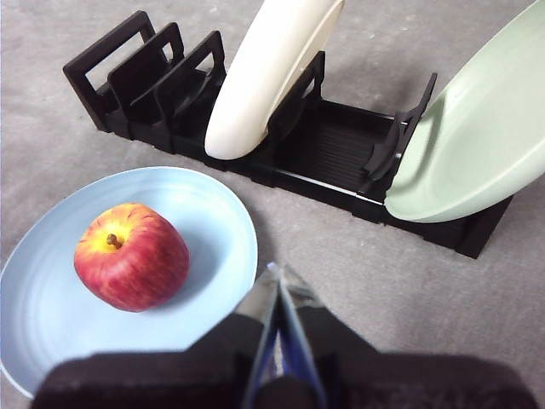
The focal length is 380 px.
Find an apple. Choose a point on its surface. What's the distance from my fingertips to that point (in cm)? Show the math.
Where the fingertips would meet: at (278, 277), depth ~ 13.4 cm
Apple: at (131, 255), depth ~ 24.2 cm
Forward = object depth - fingertip depth = 24.2 - 13.4 = 10.8 cm
Right of the fingertips ~ -9.3 cm
Down from the fingertips ~ 0.7 cm
Distance = sqrt(forward**2 + right**2 + down**2) = sqrt(10.8**2 + (-9.3)**2 + 0.7**2) = 14.3 cm
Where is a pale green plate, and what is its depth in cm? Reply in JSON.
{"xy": [475, 149], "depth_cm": 27.5}
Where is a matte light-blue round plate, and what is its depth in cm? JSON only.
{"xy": [55, 323], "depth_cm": 28.8}
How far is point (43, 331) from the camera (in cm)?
28.3
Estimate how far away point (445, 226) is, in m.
0.29
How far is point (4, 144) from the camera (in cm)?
42.5
